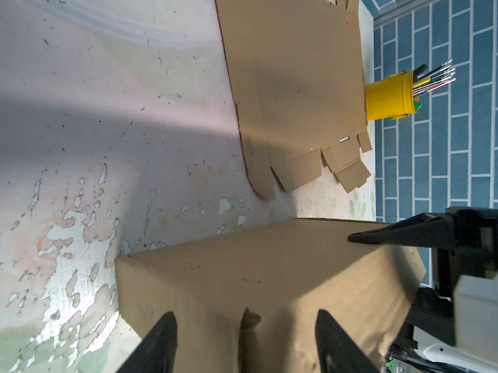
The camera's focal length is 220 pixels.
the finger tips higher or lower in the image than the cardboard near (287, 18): lower
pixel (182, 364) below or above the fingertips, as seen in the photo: below
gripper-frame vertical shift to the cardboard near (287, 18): up by 0.159 metres
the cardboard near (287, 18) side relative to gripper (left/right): right
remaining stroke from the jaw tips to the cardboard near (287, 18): 0.391 metres
